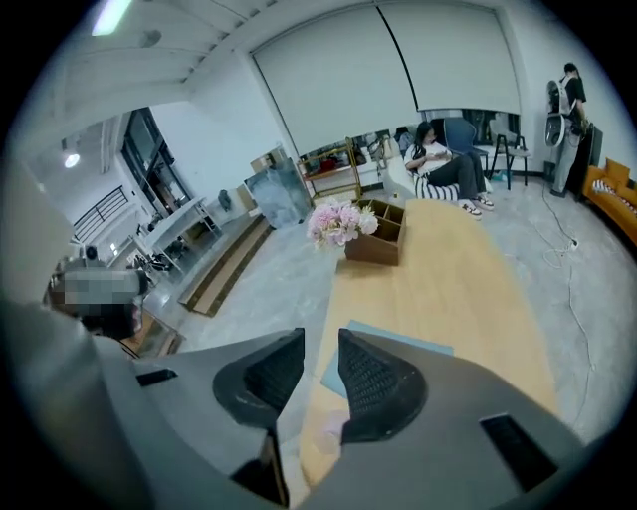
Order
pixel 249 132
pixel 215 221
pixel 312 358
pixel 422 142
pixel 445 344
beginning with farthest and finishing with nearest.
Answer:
pixel 215 221 → pixel 249 132 → pixel 422 142 → pixel 312 358 → pixel 445 344

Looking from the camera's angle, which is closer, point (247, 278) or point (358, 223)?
point (358, 223)

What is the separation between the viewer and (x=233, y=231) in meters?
2.24

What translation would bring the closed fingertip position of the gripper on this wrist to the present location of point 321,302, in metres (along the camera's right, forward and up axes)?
(0.017, 0.847, -0.254)

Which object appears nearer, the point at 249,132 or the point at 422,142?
the point at 422,142

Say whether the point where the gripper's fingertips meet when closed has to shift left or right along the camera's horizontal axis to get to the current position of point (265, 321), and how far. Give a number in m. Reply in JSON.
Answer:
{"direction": "left", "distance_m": 0.393}

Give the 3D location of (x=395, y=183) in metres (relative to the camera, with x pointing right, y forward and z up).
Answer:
(0.737, 1.294, 0.706)

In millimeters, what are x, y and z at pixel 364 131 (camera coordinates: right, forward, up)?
(582, 1592, 1627)

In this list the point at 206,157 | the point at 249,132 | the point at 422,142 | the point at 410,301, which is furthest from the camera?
the point at 206,157

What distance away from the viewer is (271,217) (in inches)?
81.01

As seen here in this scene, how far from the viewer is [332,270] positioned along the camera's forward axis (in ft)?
3.72

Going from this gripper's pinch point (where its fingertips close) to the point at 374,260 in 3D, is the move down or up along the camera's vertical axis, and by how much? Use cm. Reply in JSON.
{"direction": "up", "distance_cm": 3.9}

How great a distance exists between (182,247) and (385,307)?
14.275 ft

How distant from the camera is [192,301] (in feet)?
4.21

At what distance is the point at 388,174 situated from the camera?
1374 millimetres

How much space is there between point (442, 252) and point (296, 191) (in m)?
1.90

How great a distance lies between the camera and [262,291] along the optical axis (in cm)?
124.7

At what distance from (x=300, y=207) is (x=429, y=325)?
6.477ft

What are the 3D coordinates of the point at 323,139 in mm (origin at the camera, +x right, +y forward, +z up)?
(48, 1781, 1616)

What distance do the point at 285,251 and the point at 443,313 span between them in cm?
151.4

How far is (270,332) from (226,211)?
243.1cm

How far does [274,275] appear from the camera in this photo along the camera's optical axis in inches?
53.40

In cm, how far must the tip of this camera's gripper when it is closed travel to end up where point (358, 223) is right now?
25.1

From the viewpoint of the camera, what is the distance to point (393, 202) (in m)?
0.50

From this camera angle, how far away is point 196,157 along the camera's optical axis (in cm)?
202.5

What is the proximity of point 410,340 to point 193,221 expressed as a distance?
3372 millimetres

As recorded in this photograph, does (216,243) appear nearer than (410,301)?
No
